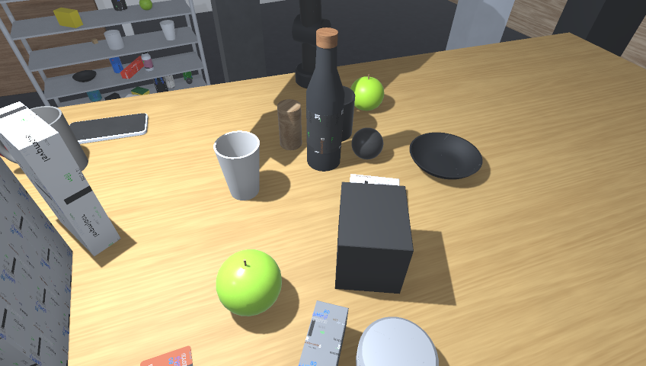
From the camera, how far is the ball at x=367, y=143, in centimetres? 62.7
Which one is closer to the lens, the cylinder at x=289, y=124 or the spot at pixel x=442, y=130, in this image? cylinder at x=289, y=124
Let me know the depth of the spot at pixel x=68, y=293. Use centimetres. 45.8
